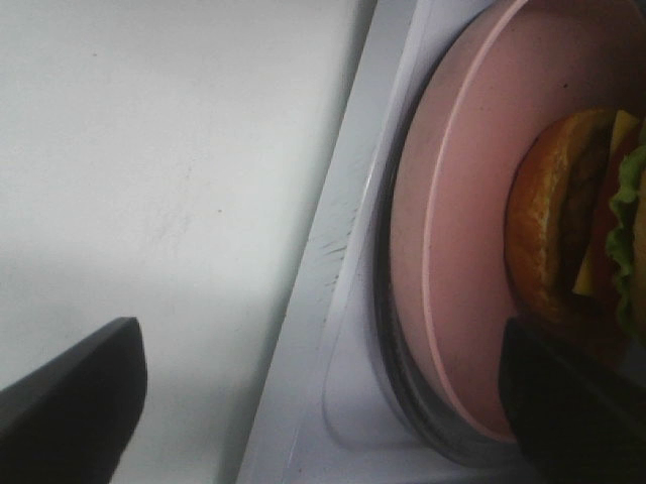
How far away from the viewer does the spot at pixel <89, 376> sit?

9.2 centimetres

Estimate the real-world distance between the spot at pixel <52, 328> and the spot at pixel <89, 376>.

10.7 centimetres

Is it the spot at pixel <52, 328> or the spot at pixel <95, 359> that's farther from the camera?

The spot at pixel <52, 328>

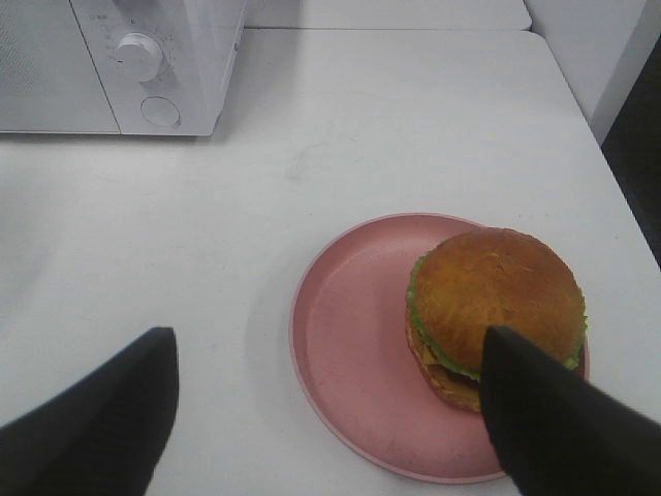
How far away from the viewer does the spot at pixel <184, 92> sit?

48.2 centimetres

Estimate the real-world distance between the spot at pixel <606, 371> and the spot at pixel <527, 287>.

12.9 centimetres

Is it the spot at pixel <567, 223> or the spot at pixel <606, 371> that's farther from the camera?

The spot at pixel <567, 223>

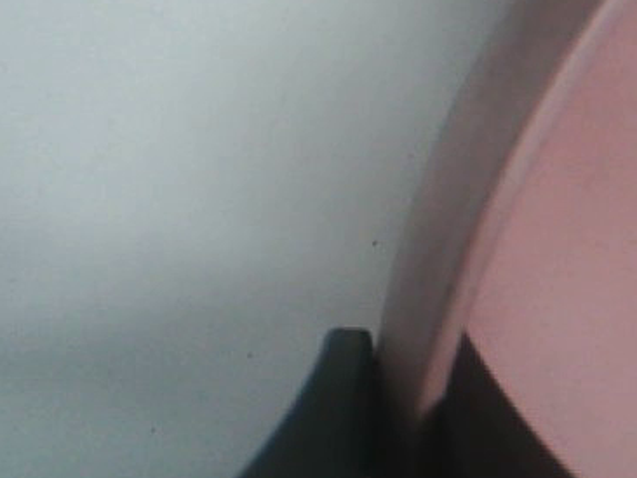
How far away from the viewer does the spot at pixel <211, 390> sit?

22.1 centimetres

Estimate the real-world distance between the spot at pixel <310, 409> and the spot at pixel <441, 405>.

1.4 centimetres

Is it the spot at pixel <183, 470> or the spot at pixel <441, 405> that's farther from the camera?

The spot at pixel <183, 470>

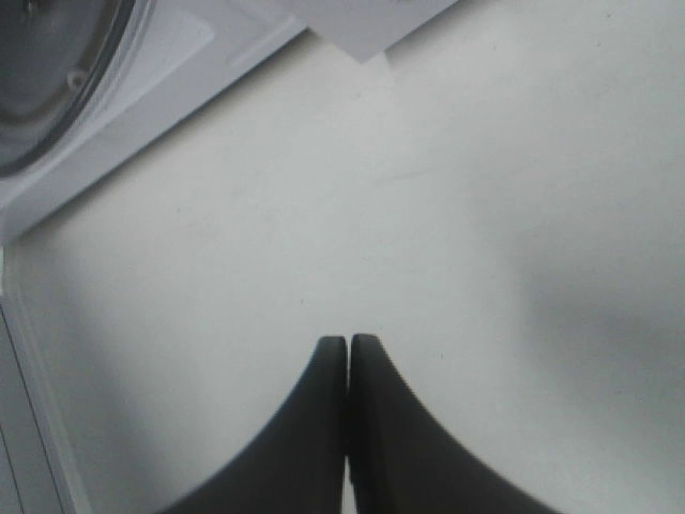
How far away from the viewer does the spot at pixel <88, 471> sit?

30.4 centimetres

Estimate the real-world distance between the spot at pixel <150, 280> and the spot at pixel <409, 258>.

16.0 centimetres

Is it the spot at pixel <282, 324> or the spot at pixel <602, 443> that's farther from the camera?

The spot at pixel <282, 324>

